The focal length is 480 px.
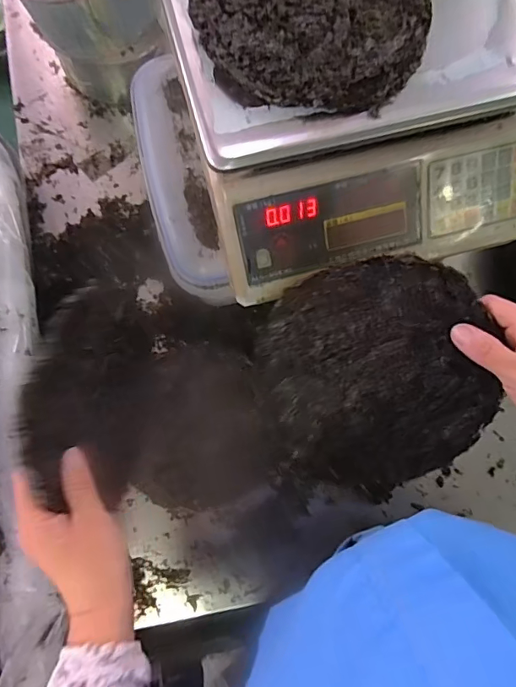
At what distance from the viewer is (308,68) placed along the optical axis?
411 mm

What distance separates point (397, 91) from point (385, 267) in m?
0.177

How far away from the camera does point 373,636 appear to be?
0.239 metres

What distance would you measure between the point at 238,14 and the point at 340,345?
299 mm

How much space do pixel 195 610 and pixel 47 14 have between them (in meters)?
0.805

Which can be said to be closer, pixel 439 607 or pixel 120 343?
pixel 439 607

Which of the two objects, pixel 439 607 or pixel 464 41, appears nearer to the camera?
pixel 439 607

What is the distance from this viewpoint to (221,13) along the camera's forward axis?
1.376 feet

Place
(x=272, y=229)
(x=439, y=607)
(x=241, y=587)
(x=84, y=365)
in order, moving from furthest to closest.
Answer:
(x=241, y=587) > (x=272, y=229) > (x=84, y=365) > (x=439, y=607)

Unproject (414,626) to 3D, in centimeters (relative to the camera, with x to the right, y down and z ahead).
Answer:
(7.7, 14.1, 23.5)

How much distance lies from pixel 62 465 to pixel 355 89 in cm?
38.7

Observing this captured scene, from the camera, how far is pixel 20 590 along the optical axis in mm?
434

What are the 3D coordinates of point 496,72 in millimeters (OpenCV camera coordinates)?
(215, -244, 440)

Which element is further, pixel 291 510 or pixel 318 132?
pixel 291 510

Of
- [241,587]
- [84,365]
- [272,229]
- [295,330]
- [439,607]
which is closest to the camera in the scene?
[439,607]

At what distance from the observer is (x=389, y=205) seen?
476 mm

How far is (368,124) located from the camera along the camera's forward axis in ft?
1.415

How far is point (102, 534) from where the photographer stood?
34.3cm

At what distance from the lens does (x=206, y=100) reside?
1.401 feet

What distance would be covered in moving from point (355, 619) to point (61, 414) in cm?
23.7

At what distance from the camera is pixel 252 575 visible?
2.061ft

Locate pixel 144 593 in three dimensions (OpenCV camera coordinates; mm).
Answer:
(-147, 325, 610)

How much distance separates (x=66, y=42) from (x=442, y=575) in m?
0.767
